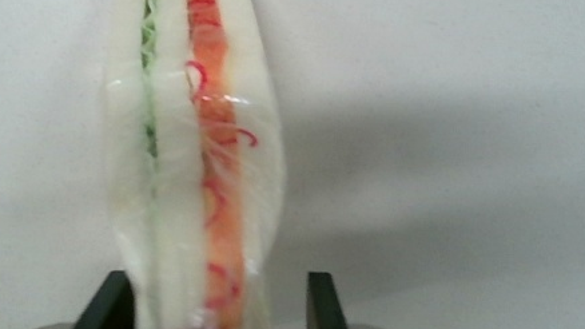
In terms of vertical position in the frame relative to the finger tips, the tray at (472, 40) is further up.
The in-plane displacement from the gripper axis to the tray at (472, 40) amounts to 9.9 cm to the right and 7.9 cm up.
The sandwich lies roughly 5.0 cm from the fingertips.
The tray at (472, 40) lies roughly 14.0 cm from the fingertips.
